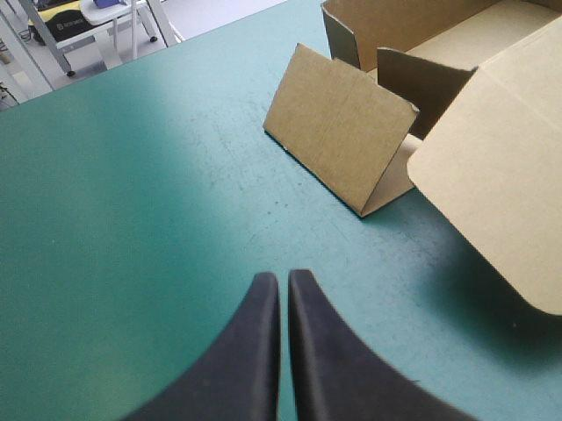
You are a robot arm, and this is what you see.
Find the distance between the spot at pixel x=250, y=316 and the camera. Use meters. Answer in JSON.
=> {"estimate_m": 0.091}
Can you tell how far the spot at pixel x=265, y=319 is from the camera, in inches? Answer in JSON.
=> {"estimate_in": 3.5}
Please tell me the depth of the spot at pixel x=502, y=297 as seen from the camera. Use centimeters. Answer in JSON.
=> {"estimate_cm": 29.2}
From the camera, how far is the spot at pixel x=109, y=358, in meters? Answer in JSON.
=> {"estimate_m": 0.330}
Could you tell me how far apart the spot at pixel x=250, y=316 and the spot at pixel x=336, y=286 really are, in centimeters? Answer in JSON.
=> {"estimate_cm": 24.6}
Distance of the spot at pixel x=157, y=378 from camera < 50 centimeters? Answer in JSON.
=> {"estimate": true}
